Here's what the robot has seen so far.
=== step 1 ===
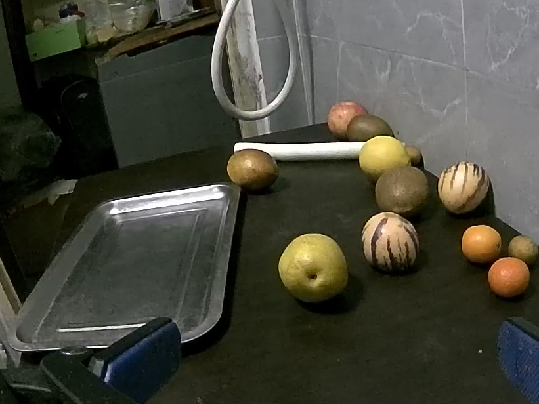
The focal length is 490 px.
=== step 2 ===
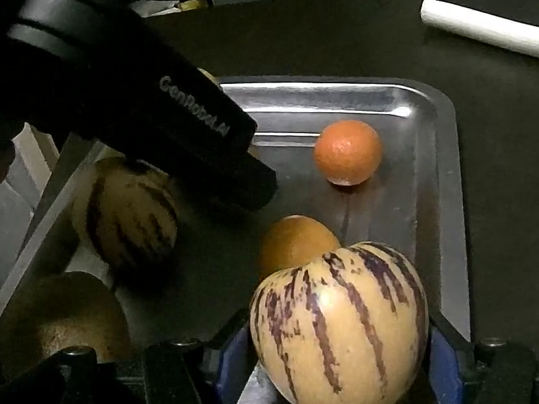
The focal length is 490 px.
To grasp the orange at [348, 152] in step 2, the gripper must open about 3.5 cm.
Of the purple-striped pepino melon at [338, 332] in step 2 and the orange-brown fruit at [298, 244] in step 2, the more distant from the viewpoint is the orange-brown fruit.
